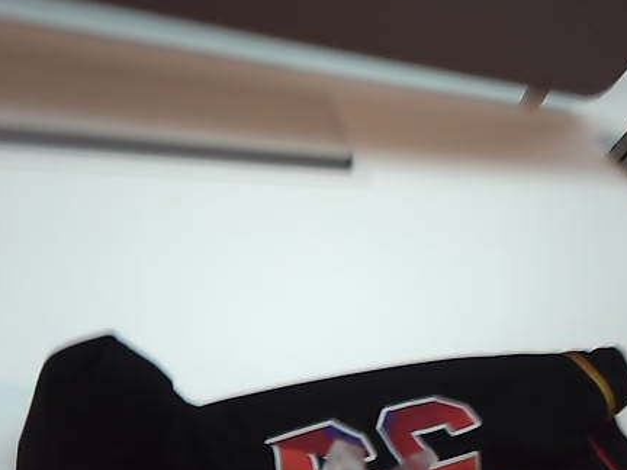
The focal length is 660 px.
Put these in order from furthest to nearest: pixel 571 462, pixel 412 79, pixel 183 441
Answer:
1. pixel 412 79
2. pixel 571 462
3. pixel 183 441

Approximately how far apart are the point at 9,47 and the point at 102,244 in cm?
18.2

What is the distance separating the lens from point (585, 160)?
2.520 ft

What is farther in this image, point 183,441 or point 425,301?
point 425,301

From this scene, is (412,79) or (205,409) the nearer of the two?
(205,409)

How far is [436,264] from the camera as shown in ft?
1.76

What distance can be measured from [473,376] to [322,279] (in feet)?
0.41

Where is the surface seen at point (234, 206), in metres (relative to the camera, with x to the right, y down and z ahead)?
(-0.058, -0.021, 0.485)

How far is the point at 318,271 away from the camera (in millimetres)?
479

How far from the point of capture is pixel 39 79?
0.48 meters

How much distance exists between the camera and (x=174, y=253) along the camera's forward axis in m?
0.44

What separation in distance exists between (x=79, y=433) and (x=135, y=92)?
0.29 metres

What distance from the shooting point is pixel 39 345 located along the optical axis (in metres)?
0.36

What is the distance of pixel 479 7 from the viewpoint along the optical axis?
0.65 meters

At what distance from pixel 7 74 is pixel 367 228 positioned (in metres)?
0.28

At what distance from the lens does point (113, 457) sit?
31.1 cm

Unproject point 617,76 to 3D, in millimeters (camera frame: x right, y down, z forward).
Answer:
(371, -194, 804)

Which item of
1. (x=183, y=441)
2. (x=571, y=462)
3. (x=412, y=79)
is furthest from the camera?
(x=412, y=79)

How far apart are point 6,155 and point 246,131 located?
0.18m

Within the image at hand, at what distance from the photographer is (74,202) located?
0.43 m

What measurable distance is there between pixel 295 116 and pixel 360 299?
191mm

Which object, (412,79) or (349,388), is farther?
(412,79)

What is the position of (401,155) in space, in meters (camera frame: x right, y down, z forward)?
(0.082, -0.074, 0.616)
